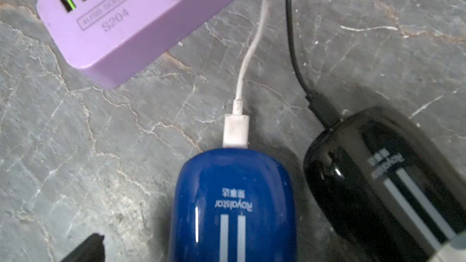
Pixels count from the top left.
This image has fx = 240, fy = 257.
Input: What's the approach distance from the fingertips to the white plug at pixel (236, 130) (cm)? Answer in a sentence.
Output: The along-axis distance from the fingertips to the white plug at pixel (236, 130) works out to 4.4cm.
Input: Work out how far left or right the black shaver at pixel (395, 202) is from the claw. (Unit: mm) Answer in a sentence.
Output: The sideways correction needed to align the end effector with the black shaver at pixel (395, 202) is 66mm right.
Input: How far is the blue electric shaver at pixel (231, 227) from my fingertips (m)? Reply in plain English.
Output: Straight-line range from the fingertips to the blue electric shaver at pixel (231, 227): 0.010m.
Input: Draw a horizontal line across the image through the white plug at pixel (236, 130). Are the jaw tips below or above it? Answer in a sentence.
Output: In the image, the jaw tips are below the white plug at pixel (236, 130).
